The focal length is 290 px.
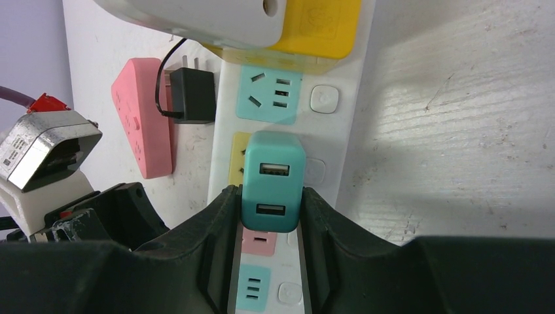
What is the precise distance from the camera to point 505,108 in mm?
131

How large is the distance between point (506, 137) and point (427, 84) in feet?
0.147

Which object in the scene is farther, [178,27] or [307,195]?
[307,195]

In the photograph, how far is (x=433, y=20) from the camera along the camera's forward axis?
0.148 m

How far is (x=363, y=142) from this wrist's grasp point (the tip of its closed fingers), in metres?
0.071

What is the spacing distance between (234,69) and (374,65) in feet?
0.277

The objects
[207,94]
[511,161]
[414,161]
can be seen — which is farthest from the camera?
[207,94]

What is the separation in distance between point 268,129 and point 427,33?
0.327ft

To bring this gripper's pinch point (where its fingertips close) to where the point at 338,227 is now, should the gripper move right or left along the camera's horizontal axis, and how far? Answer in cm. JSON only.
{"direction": "right", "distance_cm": 2.2}

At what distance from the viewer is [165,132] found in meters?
0.319

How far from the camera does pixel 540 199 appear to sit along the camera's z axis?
0.124 meters

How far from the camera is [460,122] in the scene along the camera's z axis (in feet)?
0.469

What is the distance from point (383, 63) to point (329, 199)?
0.284 ft

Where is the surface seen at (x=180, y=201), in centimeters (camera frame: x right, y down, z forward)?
(-11.3, 5.3, 33.6)

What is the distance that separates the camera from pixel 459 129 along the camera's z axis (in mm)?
144

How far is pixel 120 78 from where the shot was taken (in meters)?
0.334

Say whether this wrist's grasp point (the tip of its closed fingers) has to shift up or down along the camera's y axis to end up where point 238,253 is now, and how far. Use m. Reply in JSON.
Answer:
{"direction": "down", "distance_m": 0.028}

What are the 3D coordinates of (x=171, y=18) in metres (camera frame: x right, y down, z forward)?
(-0.026, -0.035, 0.071)

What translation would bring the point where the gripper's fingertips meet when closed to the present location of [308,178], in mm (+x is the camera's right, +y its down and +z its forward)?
(22, -6, 10)

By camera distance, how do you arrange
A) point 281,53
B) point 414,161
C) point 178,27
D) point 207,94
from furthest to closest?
1. point 207,94
2. point 414,161
3. point 281,53
4. point 178,27

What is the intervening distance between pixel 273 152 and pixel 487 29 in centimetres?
11.8

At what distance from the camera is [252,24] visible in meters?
0.086

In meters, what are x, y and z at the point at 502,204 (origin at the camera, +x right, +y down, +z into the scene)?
(0.108, 0.023, 0.134)

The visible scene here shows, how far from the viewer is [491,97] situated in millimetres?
134

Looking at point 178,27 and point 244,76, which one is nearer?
point 178,27

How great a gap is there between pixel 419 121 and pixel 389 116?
1.7 centimetres

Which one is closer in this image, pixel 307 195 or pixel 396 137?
pixel 307 195
